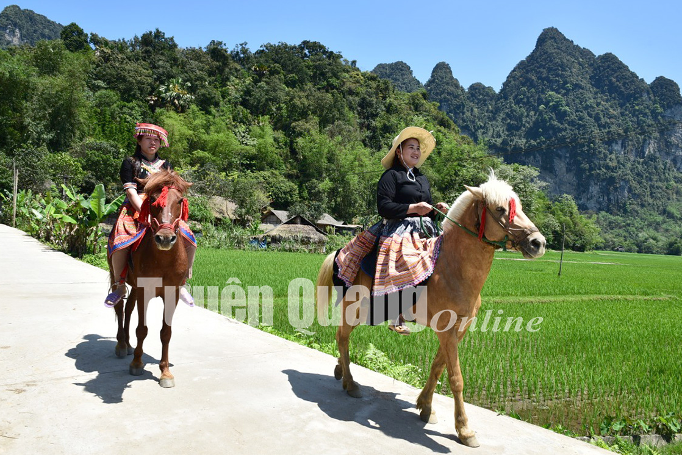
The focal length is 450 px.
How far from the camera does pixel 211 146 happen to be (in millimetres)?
47974

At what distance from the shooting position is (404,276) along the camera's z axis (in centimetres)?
323

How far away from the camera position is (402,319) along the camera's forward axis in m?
3.60

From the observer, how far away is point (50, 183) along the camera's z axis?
3293 cm

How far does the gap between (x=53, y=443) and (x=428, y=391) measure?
2379 mm

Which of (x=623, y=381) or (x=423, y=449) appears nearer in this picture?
(x=423, y=449)

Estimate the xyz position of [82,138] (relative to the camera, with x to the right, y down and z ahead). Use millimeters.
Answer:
(-23712, -8210, 41620)

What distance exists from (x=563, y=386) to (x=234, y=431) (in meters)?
3.51

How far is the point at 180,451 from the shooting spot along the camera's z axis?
255cm

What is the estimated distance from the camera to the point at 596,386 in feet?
15.4

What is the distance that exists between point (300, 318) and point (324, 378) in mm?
3260

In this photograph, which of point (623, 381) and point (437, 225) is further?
point (623, 381)

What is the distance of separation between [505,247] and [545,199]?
6322 cm

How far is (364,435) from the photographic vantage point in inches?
117

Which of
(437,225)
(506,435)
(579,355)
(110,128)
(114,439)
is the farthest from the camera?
(110,128)

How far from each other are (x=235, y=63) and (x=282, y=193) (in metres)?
27.5

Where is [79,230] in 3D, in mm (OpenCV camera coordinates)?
(-7941, 82, 13788)

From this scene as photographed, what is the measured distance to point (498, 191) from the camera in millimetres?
2942

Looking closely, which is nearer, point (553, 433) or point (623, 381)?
point (553, 433)

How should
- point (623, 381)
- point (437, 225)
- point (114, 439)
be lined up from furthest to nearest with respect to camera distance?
point (623, 381) → point (437, 225) → point (114, 439)

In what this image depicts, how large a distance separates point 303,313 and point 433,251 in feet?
15.6

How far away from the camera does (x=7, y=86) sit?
36.8 metres

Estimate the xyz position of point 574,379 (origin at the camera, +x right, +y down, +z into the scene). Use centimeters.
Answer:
(251, 163, 489)
